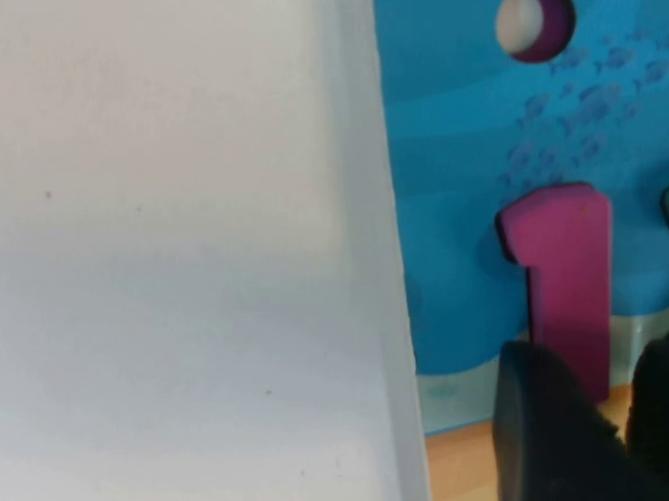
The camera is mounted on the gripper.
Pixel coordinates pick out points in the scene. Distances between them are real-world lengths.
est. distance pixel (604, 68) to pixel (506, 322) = 4 cm
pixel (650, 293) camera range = 12 cm
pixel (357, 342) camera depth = 12 cm
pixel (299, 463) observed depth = 13 cm
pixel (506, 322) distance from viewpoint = 12 cm
